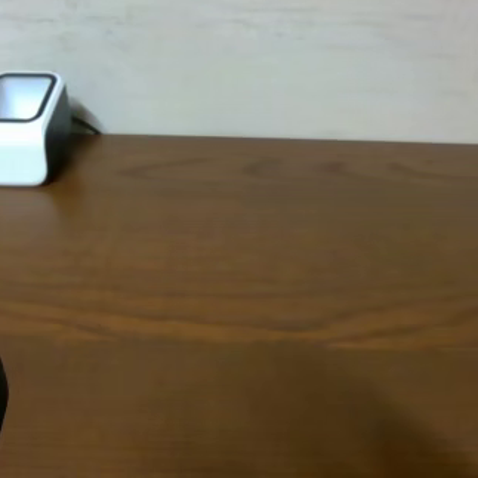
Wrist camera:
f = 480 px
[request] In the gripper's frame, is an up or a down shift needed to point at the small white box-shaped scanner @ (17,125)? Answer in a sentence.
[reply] In the end effector's frame, pointing straight at the small white box-shaped scanner @ (17,125) requires the gripper to move down.
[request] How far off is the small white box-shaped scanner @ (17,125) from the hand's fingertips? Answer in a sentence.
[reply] The small white box-shaped scanner @ (17,125) lies roughly 17.7 inches from the fingertips.
